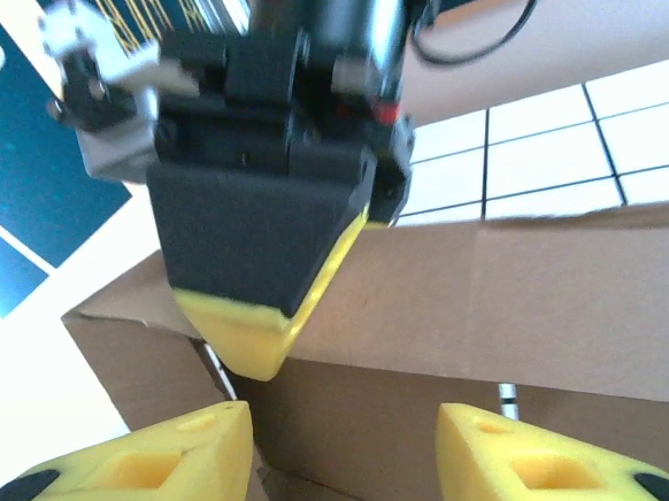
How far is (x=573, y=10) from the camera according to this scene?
0.482 m

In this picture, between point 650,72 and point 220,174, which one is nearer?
point 220,174

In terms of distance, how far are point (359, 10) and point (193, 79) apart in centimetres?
5.3

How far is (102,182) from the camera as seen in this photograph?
406 millimetres

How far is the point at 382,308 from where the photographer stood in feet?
0.451

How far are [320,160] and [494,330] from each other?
0.064 m

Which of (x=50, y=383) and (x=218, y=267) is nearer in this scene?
(x=218, y=267)

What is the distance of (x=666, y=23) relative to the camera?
46.0 centimetres

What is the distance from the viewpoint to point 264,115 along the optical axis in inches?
4.76

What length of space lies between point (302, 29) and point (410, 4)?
45 mm

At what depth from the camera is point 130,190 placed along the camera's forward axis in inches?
16.97

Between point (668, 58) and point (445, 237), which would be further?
point (668, 58)

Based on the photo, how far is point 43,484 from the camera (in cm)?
6.1

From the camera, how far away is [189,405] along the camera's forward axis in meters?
0.171

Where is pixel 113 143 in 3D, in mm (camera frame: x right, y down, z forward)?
(-84, -41, 172)

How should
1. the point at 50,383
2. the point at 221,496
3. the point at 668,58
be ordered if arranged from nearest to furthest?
1. the point at 221,496
2. the point at 50,383
3. the point at 668,58

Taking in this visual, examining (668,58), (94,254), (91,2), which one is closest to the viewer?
(94,254)

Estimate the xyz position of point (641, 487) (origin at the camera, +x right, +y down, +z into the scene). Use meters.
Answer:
(0.041, 0.032, 0.060)

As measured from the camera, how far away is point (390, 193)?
18.7 cm

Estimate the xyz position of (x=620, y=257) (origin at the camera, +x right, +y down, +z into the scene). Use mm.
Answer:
(74, 2, 116)

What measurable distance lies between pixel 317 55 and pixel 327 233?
48 mm

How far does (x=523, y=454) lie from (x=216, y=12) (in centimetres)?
61.7

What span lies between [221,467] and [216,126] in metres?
0.089
